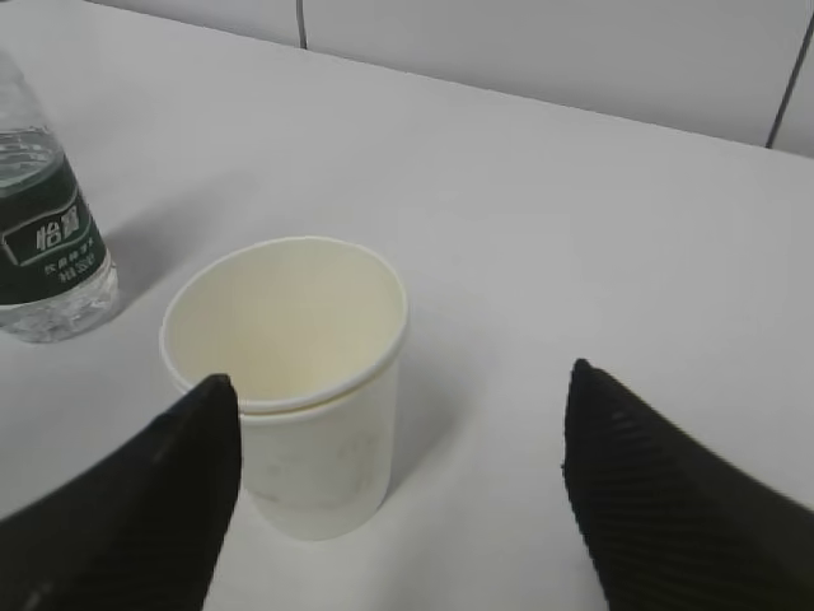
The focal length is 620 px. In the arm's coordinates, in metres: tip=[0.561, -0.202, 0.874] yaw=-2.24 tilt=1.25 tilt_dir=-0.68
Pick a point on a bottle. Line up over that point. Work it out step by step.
Bottle: pixel (45, 241)
Where the gripper would land: below the image
Error right in the image ≈ -0.149 m
Error up in the image ≈ 0.142 m
Image right, in the arm's axes = (cos(yaw), sin(yaw)) = (cos(-2.24), sin(-2.24)) = (-0.620, -0.784)
Image up, in the arm's axes = (-sin(yaw), cos(yaw)) = (0.784, -0.620)
Move = error right × image right + error up × image up = -0.149 × (-0.620, -0.784) + 0.142 × (0.784, -0.620) = (0.204, 0.029) m
New position = tip + move = (0.561, -0.202) + (0.204, 0.029) = (0.765, -0.173) m
Distance to move = √(0.204² + 0.029²) = 0.206 m
Lined up to begin with (within 0.02 m)? 0.206 ≥ 0.02, so no
